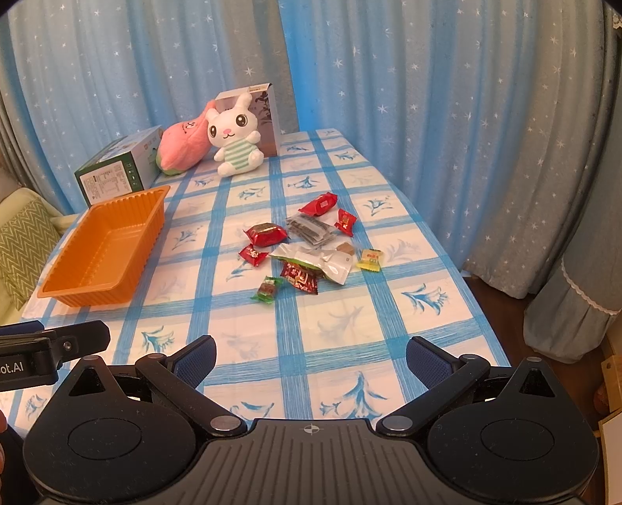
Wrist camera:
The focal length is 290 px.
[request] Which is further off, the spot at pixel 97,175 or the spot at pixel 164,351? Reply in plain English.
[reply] The spot at pixel 97,175 is the more distant one.
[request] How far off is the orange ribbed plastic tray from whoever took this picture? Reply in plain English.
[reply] Looks like 498 millimetres.
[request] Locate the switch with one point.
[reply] This photo doesn't show any switch.
